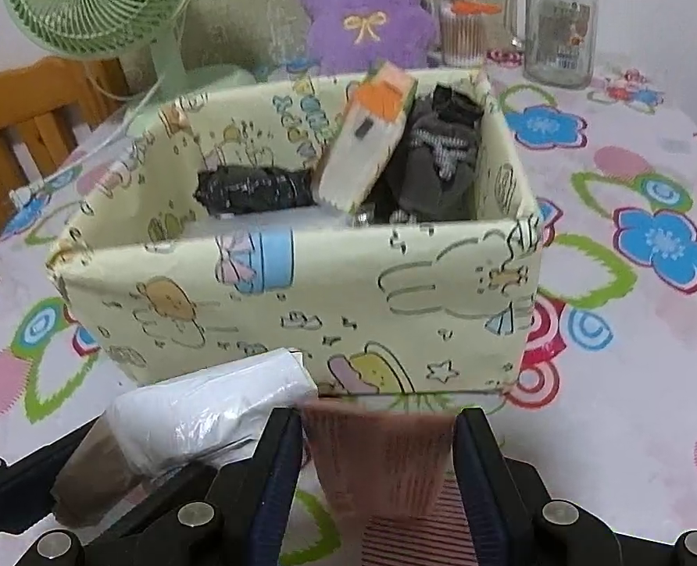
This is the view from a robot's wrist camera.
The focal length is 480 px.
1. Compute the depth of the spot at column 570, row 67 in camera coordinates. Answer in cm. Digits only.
42.7
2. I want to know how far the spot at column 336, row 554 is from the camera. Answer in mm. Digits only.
170
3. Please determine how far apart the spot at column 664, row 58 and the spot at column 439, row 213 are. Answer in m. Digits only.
0.551
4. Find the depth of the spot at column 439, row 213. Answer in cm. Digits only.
24.1
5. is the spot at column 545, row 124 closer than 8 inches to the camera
No.
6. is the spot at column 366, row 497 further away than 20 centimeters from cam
No.
